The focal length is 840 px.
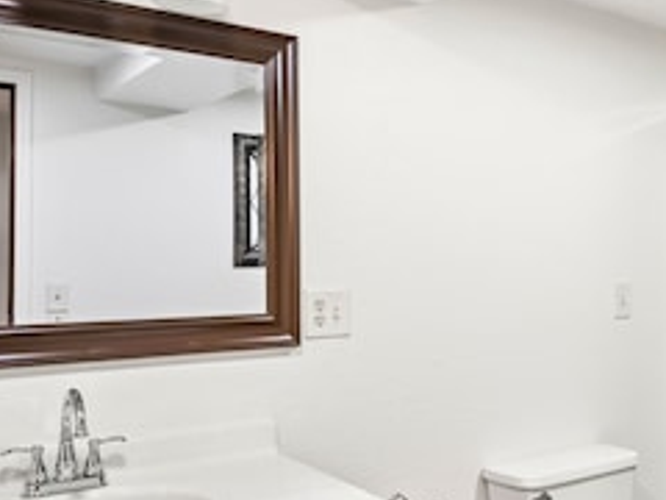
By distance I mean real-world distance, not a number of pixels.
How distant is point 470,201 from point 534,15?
0.65 meters

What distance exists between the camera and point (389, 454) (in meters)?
2.28

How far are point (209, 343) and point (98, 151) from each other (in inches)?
19.2

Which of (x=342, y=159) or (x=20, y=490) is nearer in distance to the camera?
(x=20, y=490)

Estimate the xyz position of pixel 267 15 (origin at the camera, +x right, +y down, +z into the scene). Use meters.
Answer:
(-0.14, -0.57, 2.14)

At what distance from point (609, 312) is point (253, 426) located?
49.7 inches

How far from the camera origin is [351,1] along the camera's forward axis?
7.37 ft

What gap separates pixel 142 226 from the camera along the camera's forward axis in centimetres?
203

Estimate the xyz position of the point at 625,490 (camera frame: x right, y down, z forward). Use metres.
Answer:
(0.89, 0.74, 2.43)

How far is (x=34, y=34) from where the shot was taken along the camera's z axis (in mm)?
1934

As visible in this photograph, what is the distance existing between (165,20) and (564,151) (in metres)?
1.25

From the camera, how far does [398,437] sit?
7.51 ft

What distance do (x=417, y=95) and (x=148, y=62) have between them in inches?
27.6

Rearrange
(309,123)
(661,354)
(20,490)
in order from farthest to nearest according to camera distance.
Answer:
(661,354) → (309,123) → (20,490)

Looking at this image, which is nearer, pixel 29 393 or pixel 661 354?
pixel 29 393

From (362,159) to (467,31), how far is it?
532mm

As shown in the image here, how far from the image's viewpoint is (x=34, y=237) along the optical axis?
75.9 inches

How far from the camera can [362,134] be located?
7.41 feet

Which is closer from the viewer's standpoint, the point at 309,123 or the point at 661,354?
the point at 309,123

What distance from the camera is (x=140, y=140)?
80.3 inches

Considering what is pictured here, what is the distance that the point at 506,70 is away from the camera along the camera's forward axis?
2.50m

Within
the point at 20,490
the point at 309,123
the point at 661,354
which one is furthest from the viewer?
the point at 661,354

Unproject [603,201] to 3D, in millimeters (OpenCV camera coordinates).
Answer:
(903, -163, 2682)
